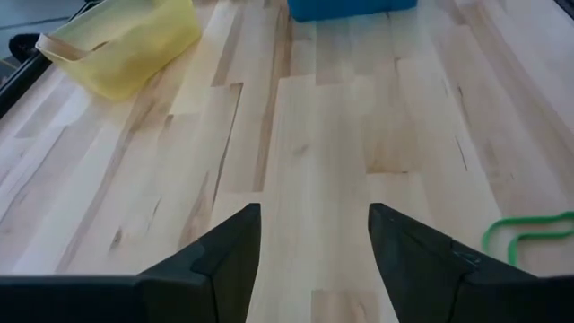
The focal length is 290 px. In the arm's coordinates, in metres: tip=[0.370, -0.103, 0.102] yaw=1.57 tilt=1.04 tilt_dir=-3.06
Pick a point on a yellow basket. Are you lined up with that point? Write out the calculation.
Yellow basket: at (118, 43)
Going straight down, the gripper lands at: (330, 295)
Offset right in the picture ≈ -0.229 m
Offset up in the picture ≈ 0.284 m
Picture right, in the arm's axes = (cos(yaw), sin(yaw)) = (cos(1.57), sin(1.57)) = (0.001, 1.000)
Picture up, in the arm's axes = (-sin(yaw), cos(yaw)) = (-1.000, 0.001)
Move = offset right × picture right + offset up × picture up = -0.229 × (0.001, 1.000) + 0.284 × (-1.000, 0.001) = (-0.284, -0.229) m
New position = tip + move = (0.370, -0.103) + (-0.284, -0.229) = (0.086, -0.332) m
Distance to move = √((-0.284)² + (-0.229)²) = 0.365 m
Lined up (within 0.02 m)? 0.365 ≥ 0.02, so no
